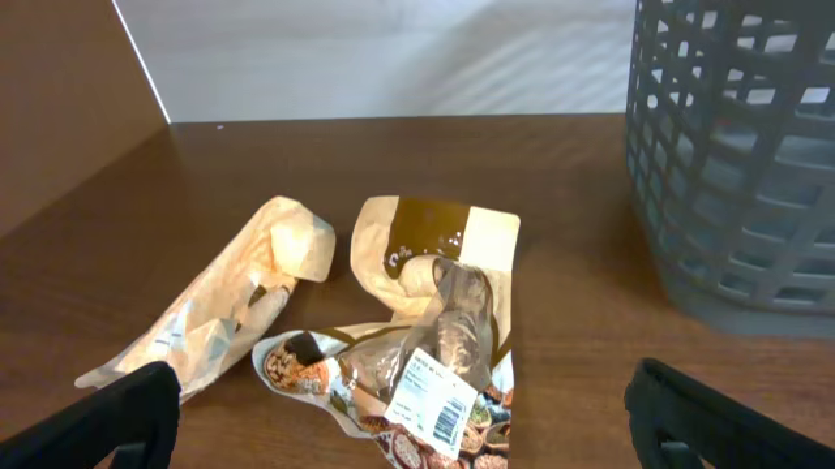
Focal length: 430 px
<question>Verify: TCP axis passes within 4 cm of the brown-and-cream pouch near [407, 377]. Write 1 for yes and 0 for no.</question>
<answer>0</answer>
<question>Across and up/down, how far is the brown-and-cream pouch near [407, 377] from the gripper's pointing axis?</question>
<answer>0.5 cm left and 9.1 cm down</answer>
